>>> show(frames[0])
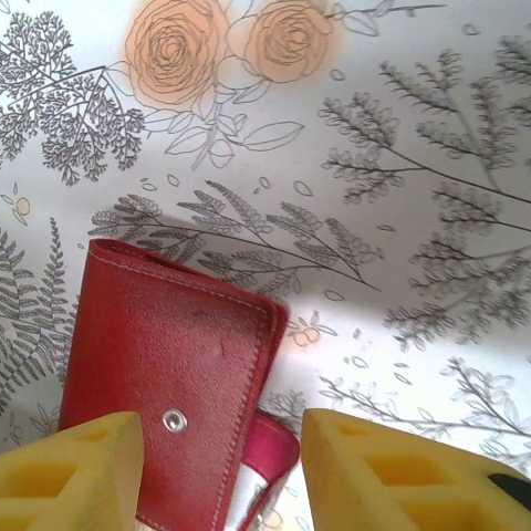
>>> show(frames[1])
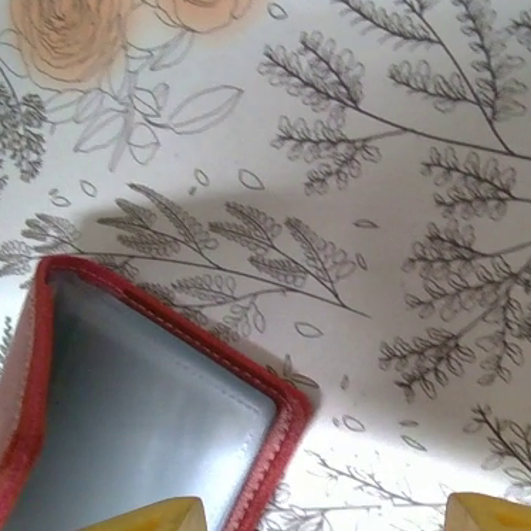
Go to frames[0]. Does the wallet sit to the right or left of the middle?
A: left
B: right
A
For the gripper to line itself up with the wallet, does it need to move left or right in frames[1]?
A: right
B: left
B
